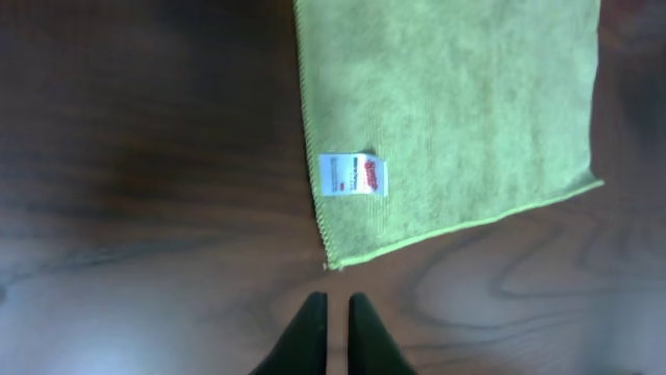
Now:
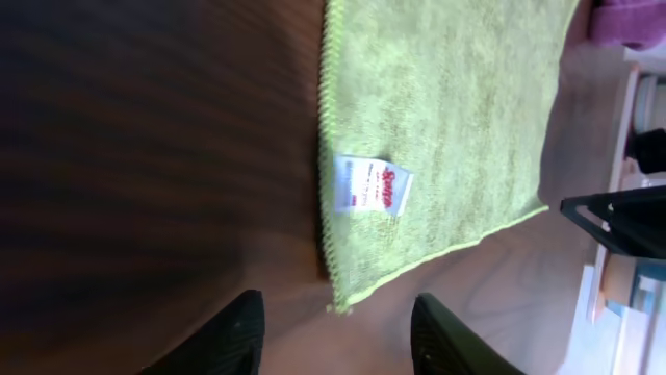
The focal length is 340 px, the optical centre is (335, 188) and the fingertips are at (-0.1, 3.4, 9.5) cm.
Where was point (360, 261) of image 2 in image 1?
[356, 233]
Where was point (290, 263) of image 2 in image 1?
[293, 233]
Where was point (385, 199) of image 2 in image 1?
[372, 184]
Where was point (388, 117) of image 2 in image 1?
[367, 119]
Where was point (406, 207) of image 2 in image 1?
[394, 189]
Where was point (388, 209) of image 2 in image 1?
[376, 192]
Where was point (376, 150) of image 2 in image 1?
[359, 146]
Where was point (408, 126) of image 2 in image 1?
[389, 124]
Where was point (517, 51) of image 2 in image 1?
[525, 34]
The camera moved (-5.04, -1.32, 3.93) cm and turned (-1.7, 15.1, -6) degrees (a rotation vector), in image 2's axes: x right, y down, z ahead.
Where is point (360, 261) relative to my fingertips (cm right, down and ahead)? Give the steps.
In image 1: (356, 233)
Lens distortion: small
Without the rotation = (356, 233) rotated by (1.7, -15.1, 6) degrees = (261, 221)
Parallax in x = 261 − 360 = -99 px
Pixels from centre = 261 − 335 = -74 px
Depth = (focal length × move right − pixels from centre × move ahead) ÷ parallax = (340 × (-5.04) − (-74) × 3.93) ÷ (-99) = (-1713.6 − (-290.82)) ÷ (-99) = -1422.78 ÷ (-99) = 14.4 cm
Right of the camera = (x − centre x) × depth ÷ focal length = (360 − 335) × 14.4 ÷ 340 = 1.1 cm
Down from the camera = (y − centre y) × depth ÷ focal length = (261 − 188) × 14.4 ÷ 340 = 3.1 cm
Offset = (right, down, depth) − fingertips = (1.1, 3.1, 14.4) − (-0.1, 3.4, 9.5) = (1.2, -0.3, 4.9) cm
Would closing now pinch that exact spot? no
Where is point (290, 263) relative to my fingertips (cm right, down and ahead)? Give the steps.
In image 1: (293, 233)
Lens distortion: small
Without the rotation = (293, 233) rotated by (1.7, -15.1, 6) degrees = (193, 216)
Parallax in x = 193 − 290 = -97 px
Pixels from centre = 193 − 335 = -142 px
Depth = (focal length × move right − pixels from centre × move ahead) ÷ parallax = (340 × (-5.04) − (-142) × 3.93) ÷ (-97) = (-1713.6 − (-558.06)) ÷ (-97) = -1155.54 ÷ (-97) = 11.9 cm
Right of the camera = (x − centre x) × depth ÷ focal length = (290 − 335) × 11.9 ÷ 340 = -1.6 cm
Down from the camera = (y − centre y) × depth ÷ focal length = (263 − 188) × 11.9 ÷ 340 = 2.6 cm
Offset = (right, down, depth) − fingertips = (-1.6, 2.6, 11.9) − (-0.1, 3.4, 9.5) = (-1.5, -0.8, 2.4) cm
Would closing now pinch that exact spot? no
